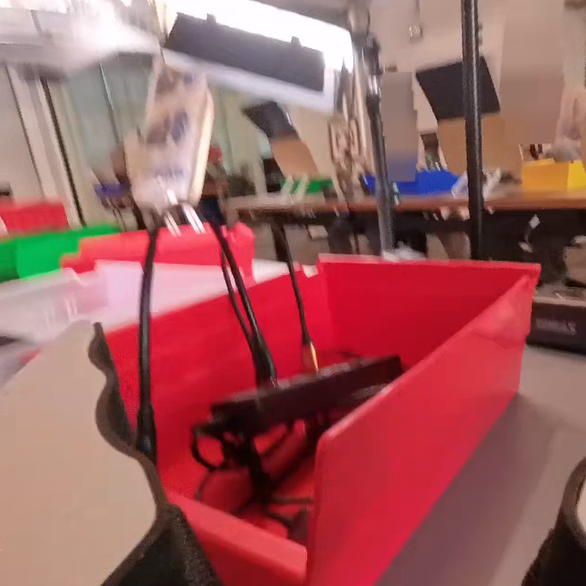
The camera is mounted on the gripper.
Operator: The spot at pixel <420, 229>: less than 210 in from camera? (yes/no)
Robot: yes
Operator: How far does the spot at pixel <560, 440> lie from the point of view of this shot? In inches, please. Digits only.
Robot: 12.5
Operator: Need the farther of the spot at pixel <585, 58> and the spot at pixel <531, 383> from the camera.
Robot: spot at pixel <585, 58>
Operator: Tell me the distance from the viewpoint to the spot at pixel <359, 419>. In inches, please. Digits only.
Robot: 7.3
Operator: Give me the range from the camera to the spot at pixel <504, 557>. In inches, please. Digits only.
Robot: 9.1
